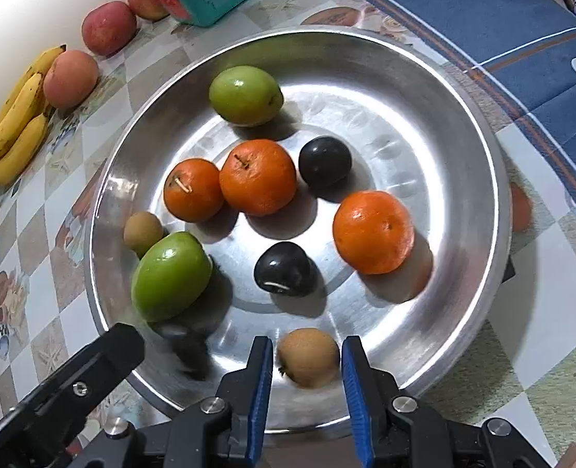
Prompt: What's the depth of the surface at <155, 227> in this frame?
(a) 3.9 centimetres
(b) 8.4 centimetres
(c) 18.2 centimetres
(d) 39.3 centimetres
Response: c

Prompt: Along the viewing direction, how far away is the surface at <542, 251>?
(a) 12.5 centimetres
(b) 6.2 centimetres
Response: a

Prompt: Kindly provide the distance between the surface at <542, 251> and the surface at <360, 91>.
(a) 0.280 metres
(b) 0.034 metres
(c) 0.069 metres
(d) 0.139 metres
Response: d

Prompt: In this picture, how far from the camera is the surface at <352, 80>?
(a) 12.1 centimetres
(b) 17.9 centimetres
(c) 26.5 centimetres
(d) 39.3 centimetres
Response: b

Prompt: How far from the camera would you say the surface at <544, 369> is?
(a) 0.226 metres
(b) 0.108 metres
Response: b

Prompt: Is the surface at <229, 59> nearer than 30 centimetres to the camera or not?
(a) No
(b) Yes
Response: b

